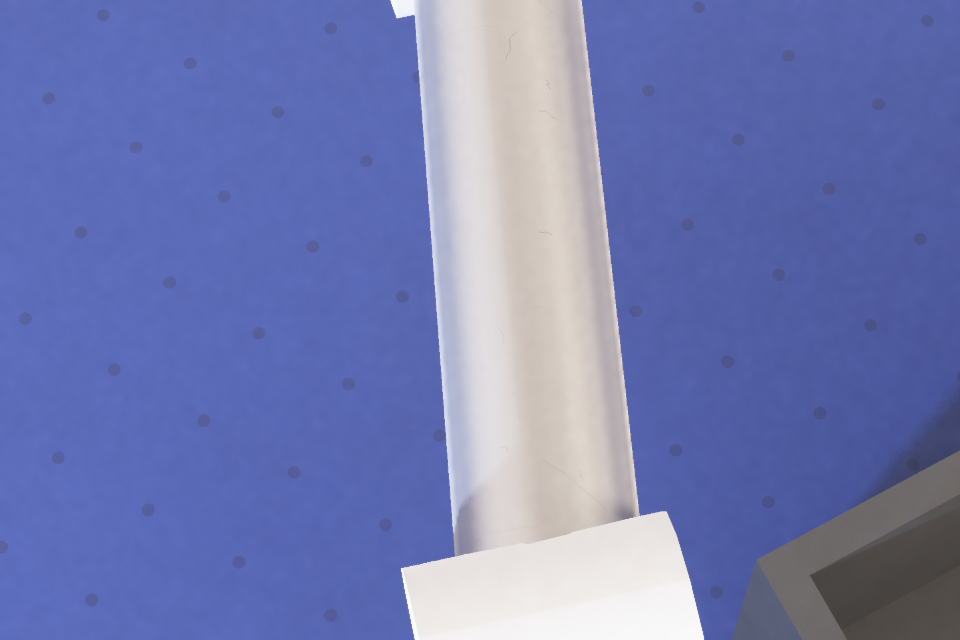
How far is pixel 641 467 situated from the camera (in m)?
1.403

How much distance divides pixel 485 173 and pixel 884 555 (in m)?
0.396

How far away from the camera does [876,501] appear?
1.225 m

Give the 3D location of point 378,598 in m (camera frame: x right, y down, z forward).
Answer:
(-0.039, 0.108, 1.390)

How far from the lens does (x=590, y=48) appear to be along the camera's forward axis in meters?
1.452

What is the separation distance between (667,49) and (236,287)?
20.0cm

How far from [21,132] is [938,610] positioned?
41.3 cm

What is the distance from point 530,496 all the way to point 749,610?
1.453 feet

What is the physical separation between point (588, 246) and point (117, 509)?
20.85 inches

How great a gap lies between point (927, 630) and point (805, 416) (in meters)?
0.097

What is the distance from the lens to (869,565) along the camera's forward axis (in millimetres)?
1267

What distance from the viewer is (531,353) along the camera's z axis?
2.881 ft

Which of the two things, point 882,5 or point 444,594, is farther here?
point 882,5

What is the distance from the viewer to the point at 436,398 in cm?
141.2

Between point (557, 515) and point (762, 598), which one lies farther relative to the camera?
point (762, 598)

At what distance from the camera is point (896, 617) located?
54.45 inches

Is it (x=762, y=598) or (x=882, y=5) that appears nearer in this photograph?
(x=762, y=598)

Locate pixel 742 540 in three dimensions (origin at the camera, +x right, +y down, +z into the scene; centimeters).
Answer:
(10.2, 8.6, 139.5)

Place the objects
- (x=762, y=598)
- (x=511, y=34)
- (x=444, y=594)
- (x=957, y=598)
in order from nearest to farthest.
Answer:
(x=444, y=594) < (x=511, y=34) < (x=762, y=598) < (x=957, y=598)

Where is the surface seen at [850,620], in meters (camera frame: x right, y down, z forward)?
(0.142, 0.115, 1.371)

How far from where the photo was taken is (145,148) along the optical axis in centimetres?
144.2

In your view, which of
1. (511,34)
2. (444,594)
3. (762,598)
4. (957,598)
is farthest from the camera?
(957,598)

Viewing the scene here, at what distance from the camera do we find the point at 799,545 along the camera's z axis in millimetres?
1221
